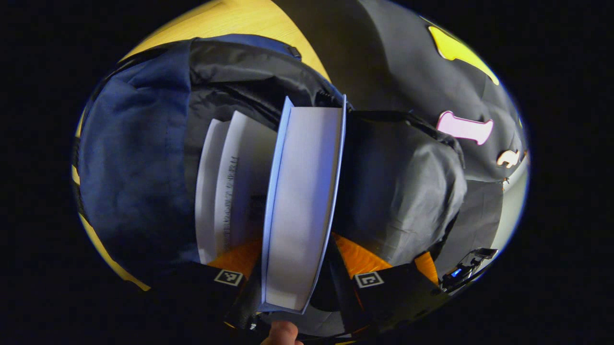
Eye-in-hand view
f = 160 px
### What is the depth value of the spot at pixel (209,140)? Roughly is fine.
~10 centimetres.

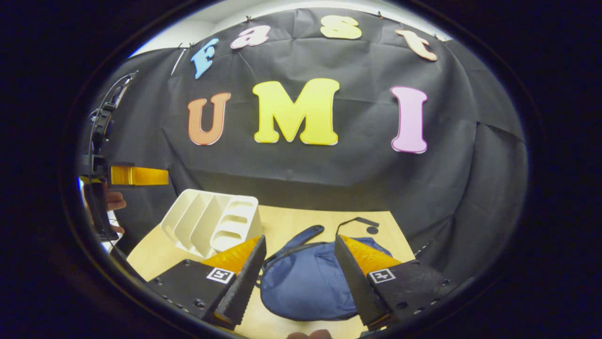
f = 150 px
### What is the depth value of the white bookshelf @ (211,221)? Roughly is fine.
~47 centimetres.

